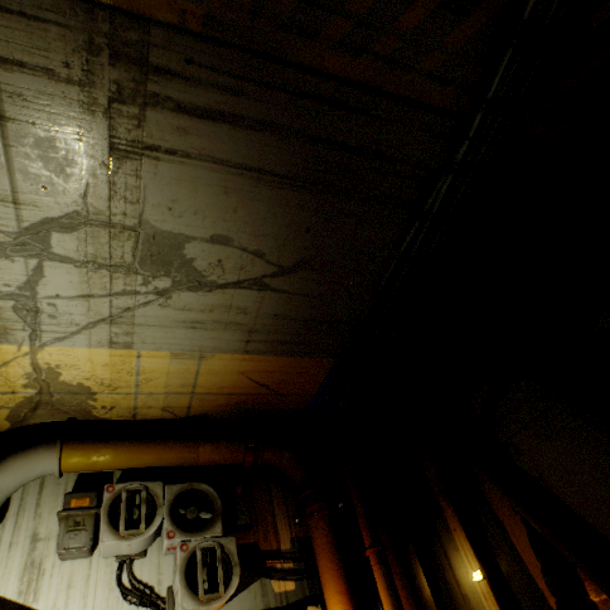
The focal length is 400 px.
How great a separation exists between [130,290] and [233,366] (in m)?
2.08

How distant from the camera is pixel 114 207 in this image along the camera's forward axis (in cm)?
409

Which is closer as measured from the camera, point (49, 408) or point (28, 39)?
point (28, 39)

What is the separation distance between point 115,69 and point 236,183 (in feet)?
4.49

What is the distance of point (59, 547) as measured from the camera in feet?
16.2

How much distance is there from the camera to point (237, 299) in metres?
5.32

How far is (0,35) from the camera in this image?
3037mm

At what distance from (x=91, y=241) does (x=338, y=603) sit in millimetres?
5656

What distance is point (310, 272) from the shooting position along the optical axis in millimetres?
5304

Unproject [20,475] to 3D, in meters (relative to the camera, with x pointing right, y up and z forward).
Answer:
(-3.94, -2.36, 5.23)

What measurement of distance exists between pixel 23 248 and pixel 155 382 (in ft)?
8.89

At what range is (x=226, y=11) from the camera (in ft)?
10.8

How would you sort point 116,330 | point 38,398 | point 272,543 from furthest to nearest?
point 272,543, point 38,398, point 116,330

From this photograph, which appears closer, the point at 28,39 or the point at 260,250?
the point at 28,39

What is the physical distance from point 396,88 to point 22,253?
4.12 meters

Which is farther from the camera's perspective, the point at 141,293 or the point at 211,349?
the point at 211,349

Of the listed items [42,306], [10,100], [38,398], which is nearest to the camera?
[10,100]

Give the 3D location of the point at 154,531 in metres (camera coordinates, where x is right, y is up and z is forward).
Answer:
(-2.10, -3.14, 5.26)

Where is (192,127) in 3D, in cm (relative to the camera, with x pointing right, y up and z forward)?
(-104, 160, 378)

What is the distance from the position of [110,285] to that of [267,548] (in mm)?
4672

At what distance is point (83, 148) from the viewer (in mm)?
3667

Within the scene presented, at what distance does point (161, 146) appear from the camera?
3.83 m

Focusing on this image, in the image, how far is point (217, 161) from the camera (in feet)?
13.3
